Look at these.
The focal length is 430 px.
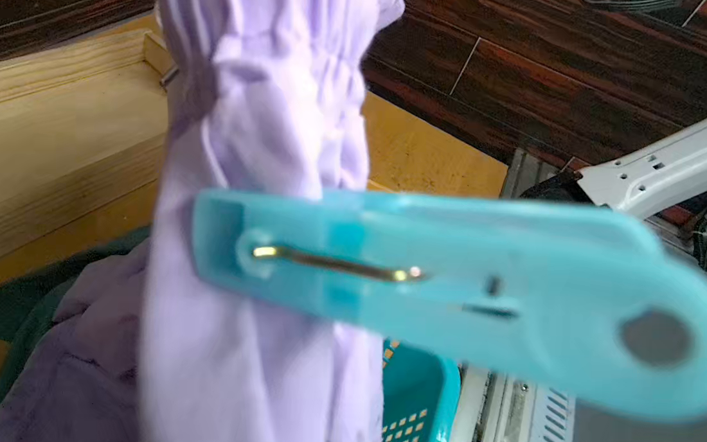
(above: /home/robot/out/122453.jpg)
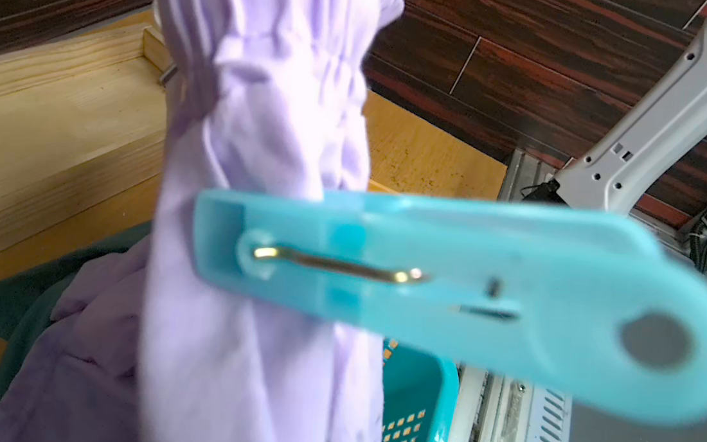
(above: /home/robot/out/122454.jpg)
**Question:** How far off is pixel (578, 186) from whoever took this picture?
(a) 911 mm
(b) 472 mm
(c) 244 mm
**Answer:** b

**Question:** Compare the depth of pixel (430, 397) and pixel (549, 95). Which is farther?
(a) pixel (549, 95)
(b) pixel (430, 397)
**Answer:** a

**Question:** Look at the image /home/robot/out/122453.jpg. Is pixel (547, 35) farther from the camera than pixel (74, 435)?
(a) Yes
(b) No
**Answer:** a

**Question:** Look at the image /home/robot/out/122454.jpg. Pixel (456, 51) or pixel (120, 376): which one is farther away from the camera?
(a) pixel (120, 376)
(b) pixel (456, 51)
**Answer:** b

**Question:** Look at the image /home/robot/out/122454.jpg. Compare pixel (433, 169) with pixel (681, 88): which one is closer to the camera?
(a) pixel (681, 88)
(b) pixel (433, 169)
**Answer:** a

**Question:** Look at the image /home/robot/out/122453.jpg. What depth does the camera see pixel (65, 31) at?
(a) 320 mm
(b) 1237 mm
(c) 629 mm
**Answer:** c

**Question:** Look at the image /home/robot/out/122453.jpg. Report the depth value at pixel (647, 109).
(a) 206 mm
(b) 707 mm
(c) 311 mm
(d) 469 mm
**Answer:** b

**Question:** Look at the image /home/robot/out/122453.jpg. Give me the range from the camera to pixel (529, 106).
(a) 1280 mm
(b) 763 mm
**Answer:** b

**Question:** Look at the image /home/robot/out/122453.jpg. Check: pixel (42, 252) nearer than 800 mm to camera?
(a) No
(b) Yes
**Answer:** b

